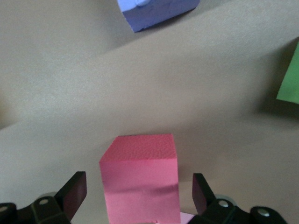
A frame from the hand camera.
1. Along the gripper frame's vertical axis, how far is the pink-red block @ x=139, y=177 from where the gripper points? Answer in a sentence.
It's 18 mm up.
2. How far is the pink-red block @ x=139, y=177 from me, looking through this camera? Answer in a sentence.
I'd estimate 134 mm.
